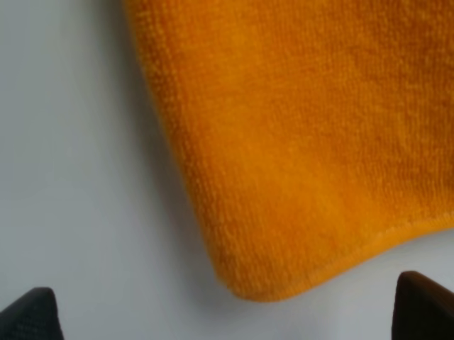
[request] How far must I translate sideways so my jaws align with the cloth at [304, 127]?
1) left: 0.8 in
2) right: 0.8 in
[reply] 2) right: 0.8 in
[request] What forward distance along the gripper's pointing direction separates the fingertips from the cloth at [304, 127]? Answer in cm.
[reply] 1.6 cm.
